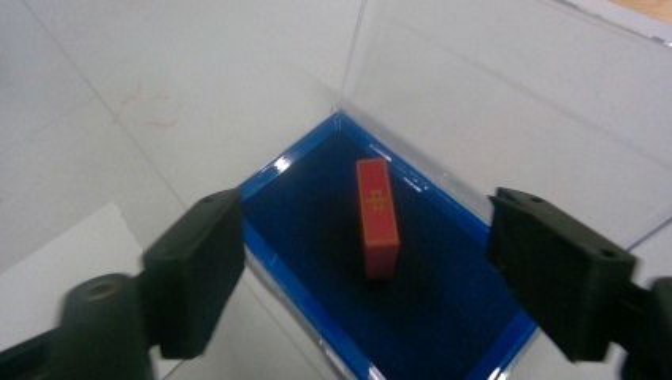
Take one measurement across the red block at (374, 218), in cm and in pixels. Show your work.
True size ≈ 1.1 cm
Endpoints: (360, 220), (395, 217)
Size in the image = √((395 - 360)² + (220 - 217)²) = 35 px
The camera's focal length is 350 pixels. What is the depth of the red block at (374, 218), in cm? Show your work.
Depth = focal length × true size / size in the image = 350 × 1.1 / 35 = 11.0 cm
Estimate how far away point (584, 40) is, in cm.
22.3
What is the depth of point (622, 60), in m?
0.212
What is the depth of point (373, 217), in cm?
11.2
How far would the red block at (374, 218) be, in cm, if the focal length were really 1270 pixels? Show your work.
Depth = focal length × true size / size in the image = 1270 × 1.1 / 35 = 39.9 cm
